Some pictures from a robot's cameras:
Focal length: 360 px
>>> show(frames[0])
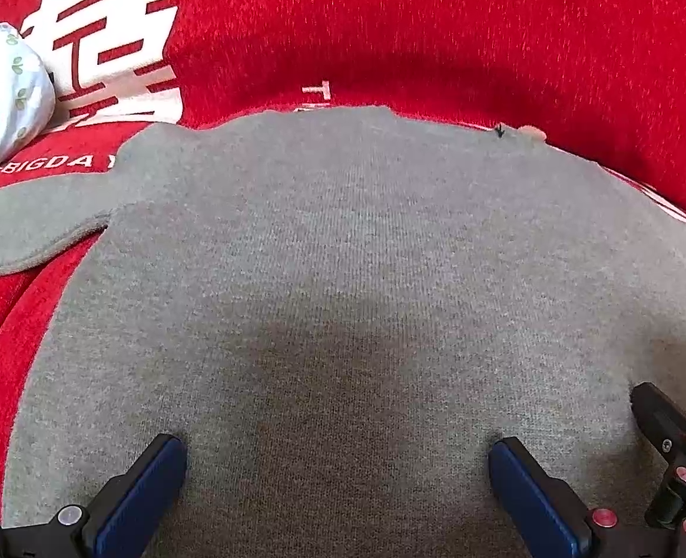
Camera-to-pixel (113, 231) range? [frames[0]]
16.4cm

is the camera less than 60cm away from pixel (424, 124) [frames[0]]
Yes

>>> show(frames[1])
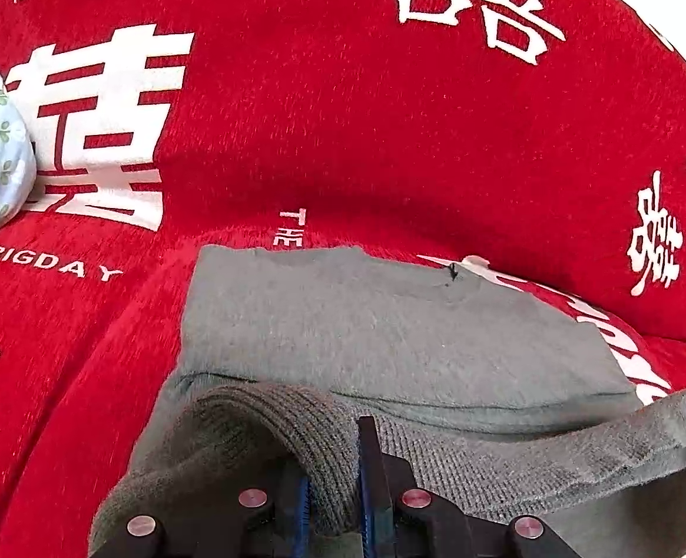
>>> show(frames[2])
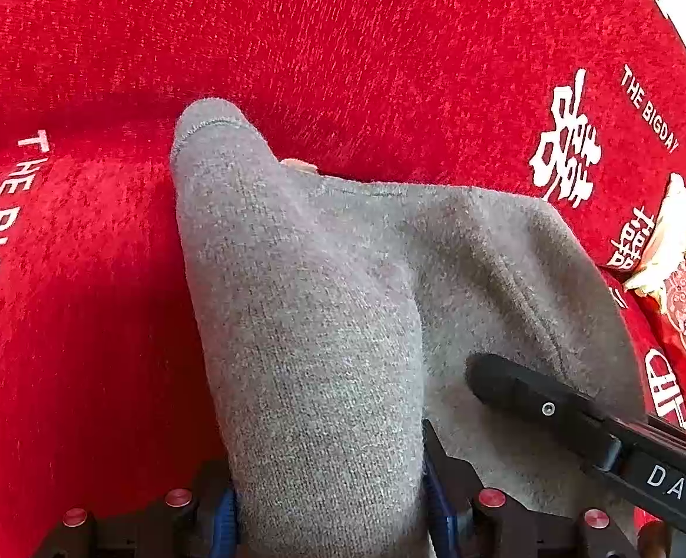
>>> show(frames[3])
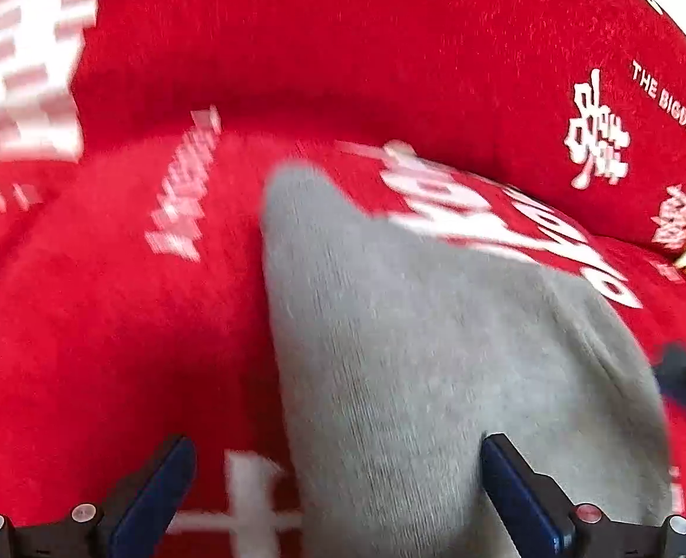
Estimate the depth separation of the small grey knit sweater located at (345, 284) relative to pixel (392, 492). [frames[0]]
5.4cm

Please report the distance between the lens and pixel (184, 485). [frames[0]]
9.0cm

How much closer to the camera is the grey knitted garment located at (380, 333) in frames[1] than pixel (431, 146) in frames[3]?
16.0cm

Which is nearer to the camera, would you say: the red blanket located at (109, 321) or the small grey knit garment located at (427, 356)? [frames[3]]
The small grey knit garment

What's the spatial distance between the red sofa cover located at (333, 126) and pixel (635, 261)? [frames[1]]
48.6cm

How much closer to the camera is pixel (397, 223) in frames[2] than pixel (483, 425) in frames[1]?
5.9cm

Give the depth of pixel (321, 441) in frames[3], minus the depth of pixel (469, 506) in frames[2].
3.5cm

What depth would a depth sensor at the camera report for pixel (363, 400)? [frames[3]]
10.8cm

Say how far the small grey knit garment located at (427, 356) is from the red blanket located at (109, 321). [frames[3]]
15.8cm

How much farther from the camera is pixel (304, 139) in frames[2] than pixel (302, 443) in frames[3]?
17.9cm

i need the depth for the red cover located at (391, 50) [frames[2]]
24.7cm

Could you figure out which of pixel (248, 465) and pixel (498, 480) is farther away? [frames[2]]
Pixel (498, 480)

